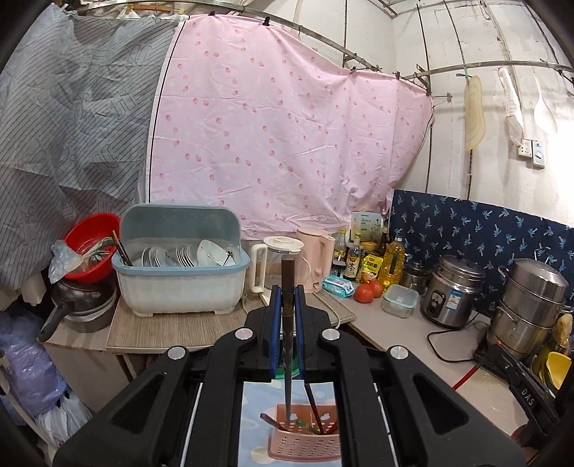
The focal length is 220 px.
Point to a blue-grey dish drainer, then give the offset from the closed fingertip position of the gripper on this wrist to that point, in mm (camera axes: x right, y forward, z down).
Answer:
(179, 287), offset (-288, 400, 111)

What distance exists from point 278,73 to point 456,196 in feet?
3.561

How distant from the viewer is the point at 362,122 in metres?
1.006

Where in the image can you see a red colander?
(92,240)

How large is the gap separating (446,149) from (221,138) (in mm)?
1191

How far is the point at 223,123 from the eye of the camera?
2.321 ft

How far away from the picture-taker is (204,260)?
0.662 meters

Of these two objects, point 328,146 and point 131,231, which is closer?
point 131,231

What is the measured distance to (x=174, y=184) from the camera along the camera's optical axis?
699 mm

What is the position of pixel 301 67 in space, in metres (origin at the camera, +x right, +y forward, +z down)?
(0.060, 0.763, -0.721)

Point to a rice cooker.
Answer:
[454, 291]

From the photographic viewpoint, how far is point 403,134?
41.07 inches

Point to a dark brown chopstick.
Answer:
[288, 273]

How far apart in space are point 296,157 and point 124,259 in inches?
28.92

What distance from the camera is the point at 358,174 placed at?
1.096m

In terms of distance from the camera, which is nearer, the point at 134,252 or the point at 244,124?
the point at 134,252

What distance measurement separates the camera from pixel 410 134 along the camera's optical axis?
3.437ft

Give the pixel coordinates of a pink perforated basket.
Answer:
[305, 445]

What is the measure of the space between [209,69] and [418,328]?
4.109 ft

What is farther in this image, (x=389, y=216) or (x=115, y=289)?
(x=389, y=216)

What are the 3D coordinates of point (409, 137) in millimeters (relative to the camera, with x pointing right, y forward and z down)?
(711, 1053, -558)

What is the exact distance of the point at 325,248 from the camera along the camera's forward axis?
805 millimetres
